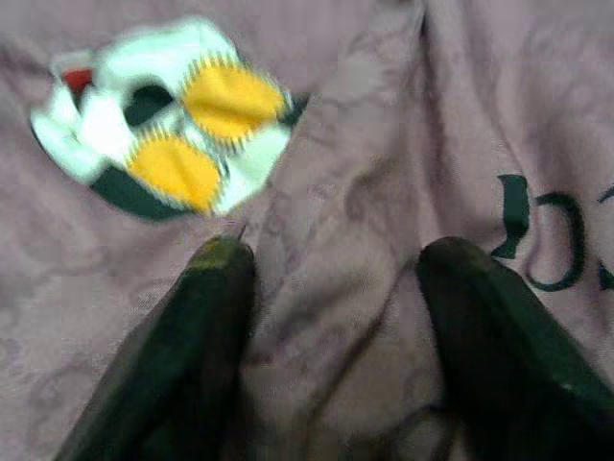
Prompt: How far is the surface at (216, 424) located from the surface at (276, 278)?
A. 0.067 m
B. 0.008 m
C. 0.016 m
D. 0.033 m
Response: D.

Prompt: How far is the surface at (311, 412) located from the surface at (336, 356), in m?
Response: 0.011 m

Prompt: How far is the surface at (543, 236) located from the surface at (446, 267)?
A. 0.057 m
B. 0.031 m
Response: B.

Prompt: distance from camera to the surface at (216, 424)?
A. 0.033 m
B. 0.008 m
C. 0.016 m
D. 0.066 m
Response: D.

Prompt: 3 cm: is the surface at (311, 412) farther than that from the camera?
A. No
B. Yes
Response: B.

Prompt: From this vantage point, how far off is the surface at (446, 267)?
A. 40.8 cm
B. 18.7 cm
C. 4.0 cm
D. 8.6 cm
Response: D.

